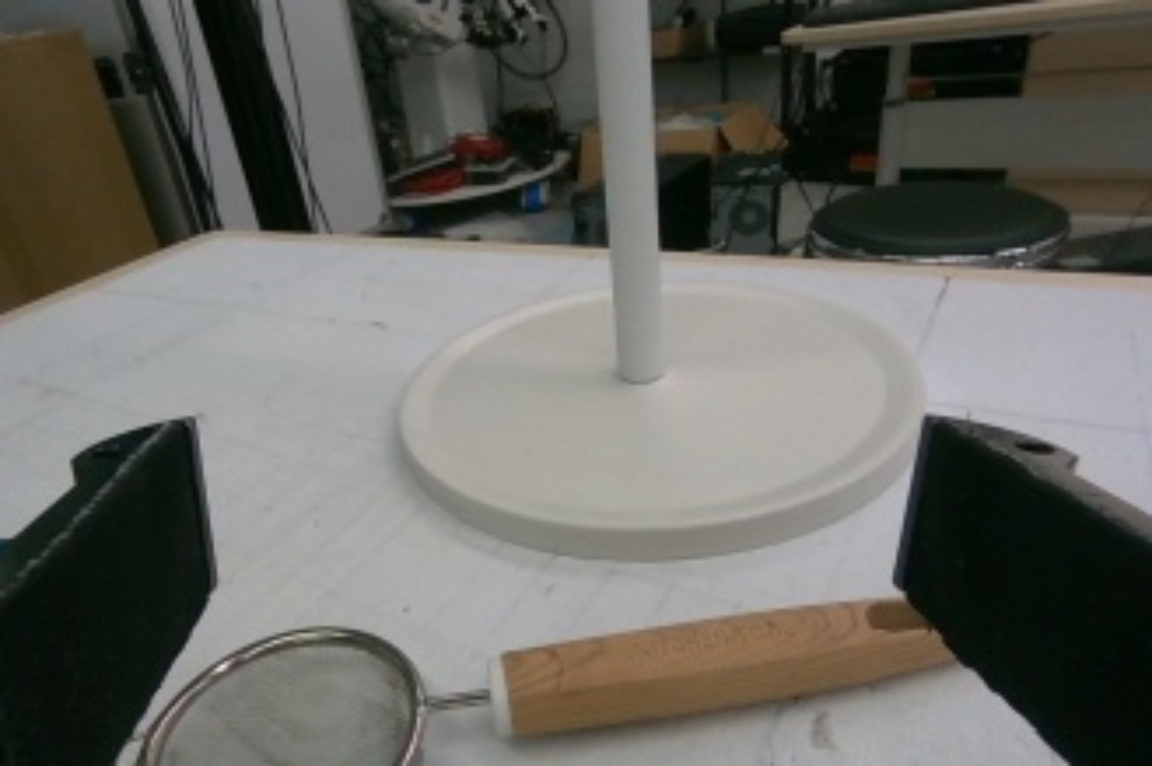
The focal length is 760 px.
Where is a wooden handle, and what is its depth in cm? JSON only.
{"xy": [705, 666], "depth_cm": 17.8}
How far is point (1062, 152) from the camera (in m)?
1.56
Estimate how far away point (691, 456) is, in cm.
26.1
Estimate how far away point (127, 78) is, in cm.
199.4
